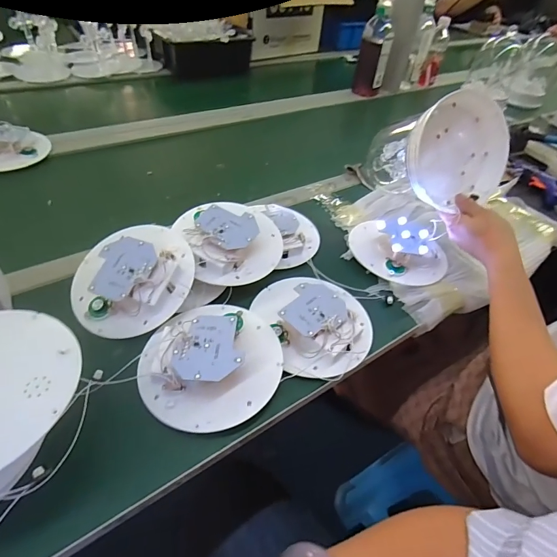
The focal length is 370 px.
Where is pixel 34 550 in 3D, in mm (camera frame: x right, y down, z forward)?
(-196, 218, 295)

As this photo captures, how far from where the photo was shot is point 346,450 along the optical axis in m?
1.368

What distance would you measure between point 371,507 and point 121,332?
0.736m

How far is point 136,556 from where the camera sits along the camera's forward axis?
0.496 m

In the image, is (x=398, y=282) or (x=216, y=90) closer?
(x=398, y=282)

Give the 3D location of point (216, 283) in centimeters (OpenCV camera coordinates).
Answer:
(-7.8, 0.6, 46.4)

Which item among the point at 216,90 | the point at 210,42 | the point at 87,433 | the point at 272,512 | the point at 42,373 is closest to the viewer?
the point at 42,373

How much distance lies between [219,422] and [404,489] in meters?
0.601

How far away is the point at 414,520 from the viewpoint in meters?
0.273

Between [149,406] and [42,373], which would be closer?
[42,373]

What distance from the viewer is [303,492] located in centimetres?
135.7

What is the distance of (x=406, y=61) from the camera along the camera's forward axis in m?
1.032

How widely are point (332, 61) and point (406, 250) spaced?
1058 mm

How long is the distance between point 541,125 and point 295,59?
774mm

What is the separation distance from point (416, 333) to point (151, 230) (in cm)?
36.9

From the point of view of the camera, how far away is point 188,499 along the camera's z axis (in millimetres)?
594

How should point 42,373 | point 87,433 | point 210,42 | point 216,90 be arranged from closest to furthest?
point 42,373 < point 87,433 < point 210,42 < point 216,90

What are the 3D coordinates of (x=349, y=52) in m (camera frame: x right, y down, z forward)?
(0.252, -0.802, 1.304)

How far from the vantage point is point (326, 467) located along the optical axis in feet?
4.491

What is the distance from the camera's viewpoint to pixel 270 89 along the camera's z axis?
4.043 feet

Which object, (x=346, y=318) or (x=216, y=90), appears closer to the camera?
(x=346, y=318)

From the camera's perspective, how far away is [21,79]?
0.886 m

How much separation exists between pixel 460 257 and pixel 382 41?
0.693 meters
